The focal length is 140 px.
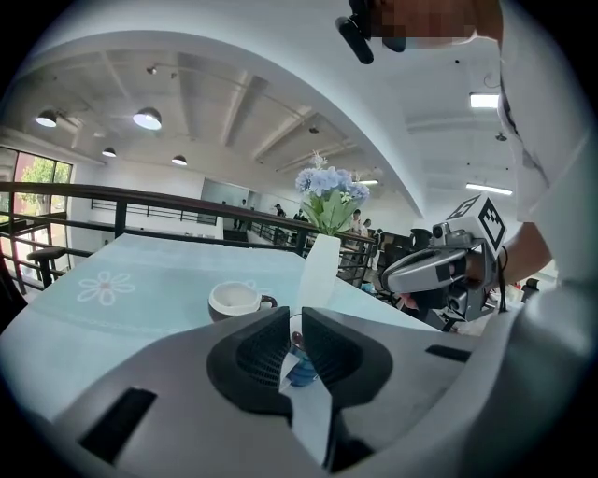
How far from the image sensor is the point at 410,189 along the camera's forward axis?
251.1 centimetres

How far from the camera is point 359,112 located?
1238 mm

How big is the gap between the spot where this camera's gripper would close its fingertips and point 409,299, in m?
0.150

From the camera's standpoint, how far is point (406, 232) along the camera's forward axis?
422.6cm

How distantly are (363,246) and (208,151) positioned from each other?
238.40 inches

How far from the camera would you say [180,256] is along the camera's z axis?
469 millimetres

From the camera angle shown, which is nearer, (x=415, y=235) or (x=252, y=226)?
(x=415, y=235)

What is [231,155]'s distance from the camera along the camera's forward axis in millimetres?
4846

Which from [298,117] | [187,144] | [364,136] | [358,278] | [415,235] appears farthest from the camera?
[187,144]

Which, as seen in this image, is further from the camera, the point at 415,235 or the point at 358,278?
the point at 358,278

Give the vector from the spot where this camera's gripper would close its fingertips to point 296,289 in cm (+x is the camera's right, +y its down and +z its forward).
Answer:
(-1.6, 12.8, 37.1)

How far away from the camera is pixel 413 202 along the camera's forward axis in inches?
114.02

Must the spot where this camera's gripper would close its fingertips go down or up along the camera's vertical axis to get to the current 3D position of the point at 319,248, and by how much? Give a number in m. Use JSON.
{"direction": "up", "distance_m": 0.033}

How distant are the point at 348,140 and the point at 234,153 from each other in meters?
4.365

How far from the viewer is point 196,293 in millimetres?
302

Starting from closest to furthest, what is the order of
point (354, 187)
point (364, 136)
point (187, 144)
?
point (354, 187), point (364, 136), point (187, 144)

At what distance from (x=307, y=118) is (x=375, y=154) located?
197.2 cm

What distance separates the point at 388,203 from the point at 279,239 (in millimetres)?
4126

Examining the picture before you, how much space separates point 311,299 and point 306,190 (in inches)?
8.82

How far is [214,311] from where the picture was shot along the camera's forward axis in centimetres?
20.7

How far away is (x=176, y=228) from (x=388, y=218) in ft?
25.632

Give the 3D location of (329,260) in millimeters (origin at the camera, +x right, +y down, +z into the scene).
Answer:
(61, 43, 279)

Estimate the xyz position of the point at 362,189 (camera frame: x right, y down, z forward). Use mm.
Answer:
(126, -100, 260)

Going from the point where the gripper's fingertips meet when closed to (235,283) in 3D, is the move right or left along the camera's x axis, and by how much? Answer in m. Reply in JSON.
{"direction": "left", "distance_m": 0.149}

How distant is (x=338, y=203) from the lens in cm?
24.7

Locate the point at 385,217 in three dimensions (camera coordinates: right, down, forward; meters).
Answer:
(3.198, -0.771, 4.732)

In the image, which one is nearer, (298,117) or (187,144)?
(298,117)
